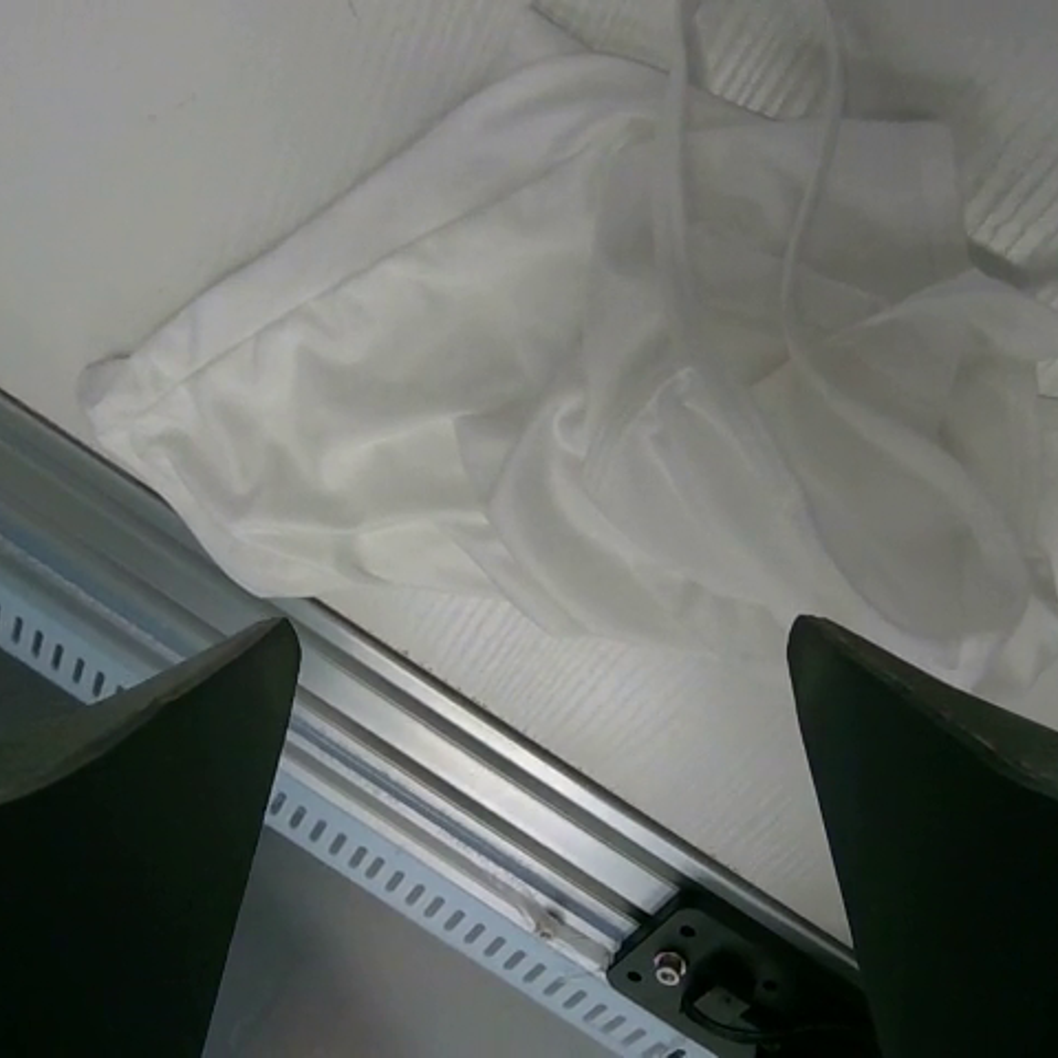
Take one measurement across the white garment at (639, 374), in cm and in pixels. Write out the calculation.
Real size ~ 17.6 cm
Edge pixels: (605, 633), (681, 67)
Size in pixels = sqrt((681 - 605)**2 + (633 - 67)**2) = 571 px
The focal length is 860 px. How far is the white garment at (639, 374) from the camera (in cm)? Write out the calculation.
Distance from the camera = focal length * real size / size in pixels = 860 * 17.6 / 571 = 26.5 cm
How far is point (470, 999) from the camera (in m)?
0.42
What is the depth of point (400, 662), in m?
0.34
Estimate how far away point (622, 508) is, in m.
0.24
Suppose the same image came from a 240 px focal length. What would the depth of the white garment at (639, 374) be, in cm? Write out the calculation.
Distance from the camera = focal length * real size / size in pixels = 240 * 17.6 / 571 = 7.4 cm
